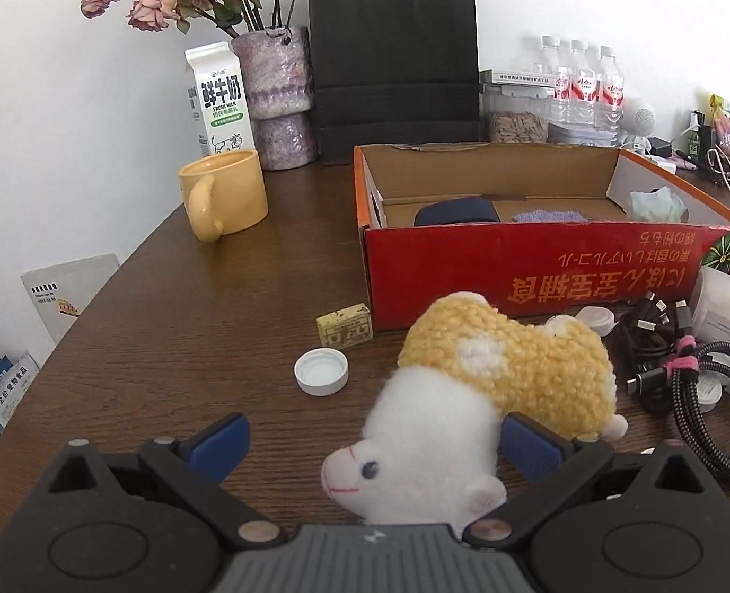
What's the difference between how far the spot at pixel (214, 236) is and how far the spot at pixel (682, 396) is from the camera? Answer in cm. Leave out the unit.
22.4

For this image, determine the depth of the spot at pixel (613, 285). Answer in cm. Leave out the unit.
23.4

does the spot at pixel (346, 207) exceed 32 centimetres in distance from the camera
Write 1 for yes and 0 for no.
1

